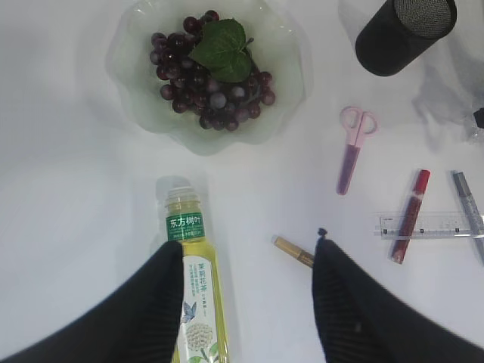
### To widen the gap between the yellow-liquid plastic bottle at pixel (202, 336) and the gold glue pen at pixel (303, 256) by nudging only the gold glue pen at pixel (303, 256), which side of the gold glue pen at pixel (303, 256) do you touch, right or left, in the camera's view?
left

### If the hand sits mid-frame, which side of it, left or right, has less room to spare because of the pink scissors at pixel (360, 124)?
right

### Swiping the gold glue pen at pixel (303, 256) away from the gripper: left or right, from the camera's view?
right

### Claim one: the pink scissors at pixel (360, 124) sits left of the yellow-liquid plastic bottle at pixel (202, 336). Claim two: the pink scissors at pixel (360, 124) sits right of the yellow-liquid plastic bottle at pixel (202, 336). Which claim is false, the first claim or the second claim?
the first claim

